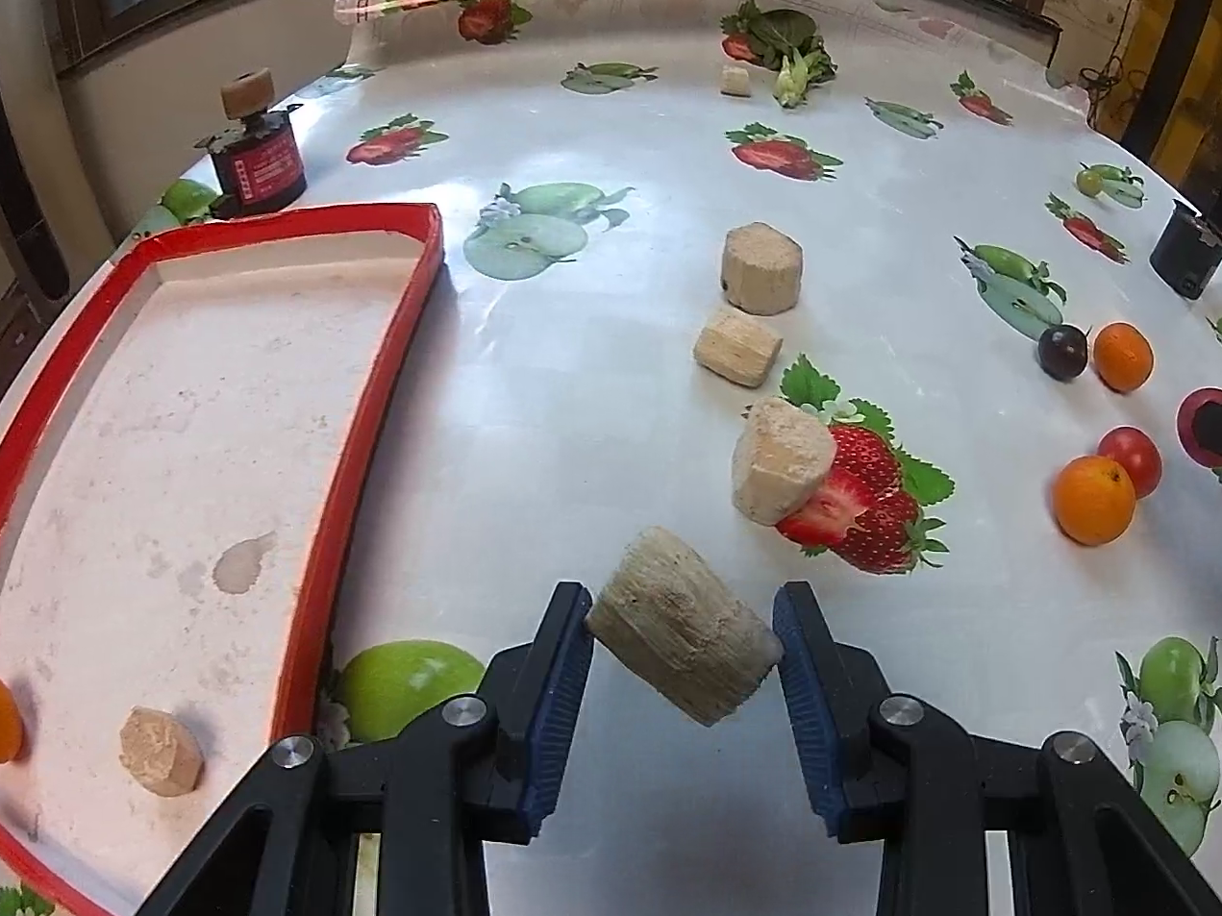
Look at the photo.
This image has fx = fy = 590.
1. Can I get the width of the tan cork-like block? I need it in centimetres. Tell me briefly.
The tan cork-like block measures 2.4 cm across.
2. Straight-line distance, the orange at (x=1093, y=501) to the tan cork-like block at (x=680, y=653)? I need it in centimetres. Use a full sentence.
Measured point to point, the orange and the tan cork-like block are 17.2 cm apart.
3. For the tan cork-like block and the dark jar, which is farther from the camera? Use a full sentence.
From the camera's viewpoint, the farther of the tan cork-like block and the dark jar is the dark jar.
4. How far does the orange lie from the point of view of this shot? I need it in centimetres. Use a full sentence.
The distance between the lens and the orange is 18.0 cm.
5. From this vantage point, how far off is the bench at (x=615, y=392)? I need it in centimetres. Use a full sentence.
The bench has a depth from the camera of 21.7 cm.
